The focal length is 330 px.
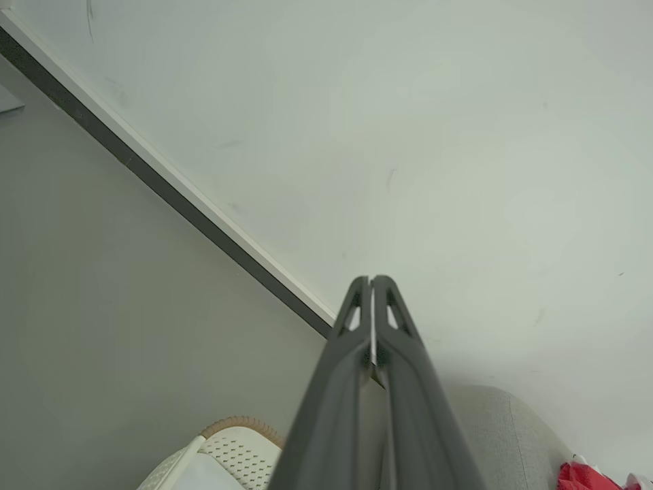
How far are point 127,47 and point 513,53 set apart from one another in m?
0.575

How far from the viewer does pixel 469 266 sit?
2.000 feet

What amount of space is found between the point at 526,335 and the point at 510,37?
0.568 m

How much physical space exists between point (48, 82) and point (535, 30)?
762mm

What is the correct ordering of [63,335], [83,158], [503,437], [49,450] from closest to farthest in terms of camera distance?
[49,450] < [63,335] < [503,437] < [83,158]

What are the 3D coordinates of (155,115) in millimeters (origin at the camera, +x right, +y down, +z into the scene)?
(-290, -221, 599)

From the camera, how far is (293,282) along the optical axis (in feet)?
2.383

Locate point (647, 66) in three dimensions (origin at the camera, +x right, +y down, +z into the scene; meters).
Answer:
(0.423, -0.239, 0.383)

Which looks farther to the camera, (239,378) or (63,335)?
(239,378)

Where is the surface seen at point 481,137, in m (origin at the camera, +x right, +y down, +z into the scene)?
(0.234, -0.165, 0.485)

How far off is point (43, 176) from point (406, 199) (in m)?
0.569

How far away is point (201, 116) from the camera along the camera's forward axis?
579mm

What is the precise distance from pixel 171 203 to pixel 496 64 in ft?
1.994

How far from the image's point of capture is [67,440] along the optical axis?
393 millimetres

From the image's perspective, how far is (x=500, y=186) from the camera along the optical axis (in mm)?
516

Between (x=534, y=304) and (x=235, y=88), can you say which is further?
(x=534, y=304)

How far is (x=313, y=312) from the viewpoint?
2.507ft

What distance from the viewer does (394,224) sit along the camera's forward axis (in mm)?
601

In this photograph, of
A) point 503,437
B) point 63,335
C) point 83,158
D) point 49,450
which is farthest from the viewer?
point 83,158

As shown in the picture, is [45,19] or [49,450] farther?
[45,19]

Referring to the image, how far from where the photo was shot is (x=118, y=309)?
0.514m

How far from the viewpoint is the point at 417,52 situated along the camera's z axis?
451mm

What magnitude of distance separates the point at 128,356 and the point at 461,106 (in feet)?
1.967
